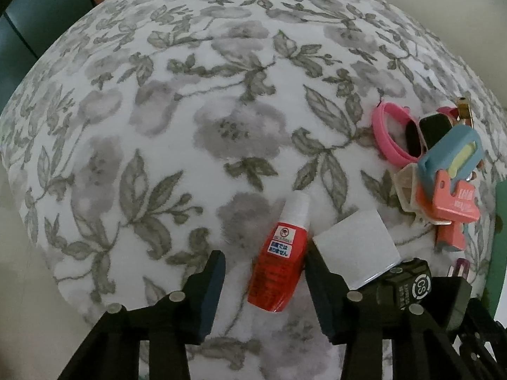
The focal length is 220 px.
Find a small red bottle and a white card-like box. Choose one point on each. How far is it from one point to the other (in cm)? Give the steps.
Small red bottle: pixel (277, 269), depth ≈ 11.4 cm
White card-like box: pixel (357, 246), depth ≈ 11.4 cm
Difference in the image plane ≈ 4.8 cm
Depth difference = 11.4 − 11.4 = 0.0 cm
Straight-line distance = √(difference in the image plane² + depth difference²) = √(4.8² + 0.0²) = 4.8 cm
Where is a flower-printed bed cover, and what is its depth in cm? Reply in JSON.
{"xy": [159, 135], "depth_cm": 15.0}
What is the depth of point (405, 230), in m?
0.145
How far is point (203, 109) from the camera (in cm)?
15.7
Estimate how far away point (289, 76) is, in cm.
16.9
